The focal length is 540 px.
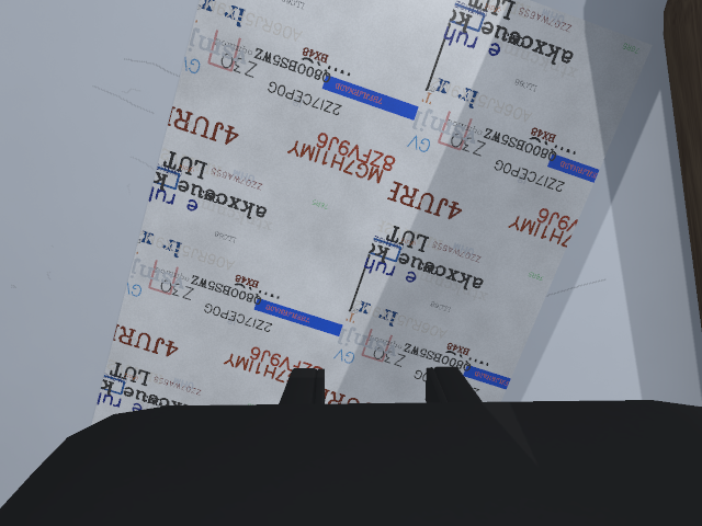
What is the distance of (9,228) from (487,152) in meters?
0.246

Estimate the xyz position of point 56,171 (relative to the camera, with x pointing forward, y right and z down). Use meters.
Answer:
(0.273, -0.148, -0.046)

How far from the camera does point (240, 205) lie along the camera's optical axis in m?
0.276

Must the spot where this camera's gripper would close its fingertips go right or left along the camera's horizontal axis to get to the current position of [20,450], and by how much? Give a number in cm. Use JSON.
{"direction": "left", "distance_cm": 19.2}

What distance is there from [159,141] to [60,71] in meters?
0.056

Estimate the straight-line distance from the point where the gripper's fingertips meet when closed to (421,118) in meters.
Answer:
0.160

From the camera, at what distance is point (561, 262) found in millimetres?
282

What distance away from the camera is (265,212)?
27.7 centimetres

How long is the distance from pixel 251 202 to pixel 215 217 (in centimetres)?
2.0

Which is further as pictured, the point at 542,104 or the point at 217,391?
the point at 217,391

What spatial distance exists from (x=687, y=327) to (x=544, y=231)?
0.094 m

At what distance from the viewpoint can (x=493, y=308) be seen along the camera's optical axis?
0.941ft

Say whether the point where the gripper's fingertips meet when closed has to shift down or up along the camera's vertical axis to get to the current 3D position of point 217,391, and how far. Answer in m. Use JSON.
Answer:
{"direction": "down", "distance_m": 0.038}

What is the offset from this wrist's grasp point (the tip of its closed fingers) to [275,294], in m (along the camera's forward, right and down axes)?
(0.138, -0.046, -0.016)

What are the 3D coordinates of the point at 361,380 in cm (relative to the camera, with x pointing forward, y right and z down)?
(29.6, 0.6, 6.4)

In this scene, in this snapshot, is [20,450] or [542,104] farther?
[20,450]

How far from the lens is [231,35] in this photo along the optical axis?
259 mm

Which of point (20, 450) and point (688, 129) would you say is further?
point (20, 450)

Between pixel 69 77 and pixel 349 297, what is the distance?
0.573 ft

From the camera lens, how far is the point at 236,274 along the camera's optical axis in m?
0.284

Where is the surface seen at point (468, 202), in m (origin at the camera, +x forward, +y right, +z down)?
(0.275, 0.060, -0.031)

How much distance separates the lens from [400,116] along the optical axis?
10.49 inches

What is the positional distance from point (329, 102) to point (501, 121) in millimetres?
85

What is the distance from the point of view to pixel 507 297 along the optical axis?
285 millimetres

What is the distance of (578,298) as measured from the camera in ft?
0.937
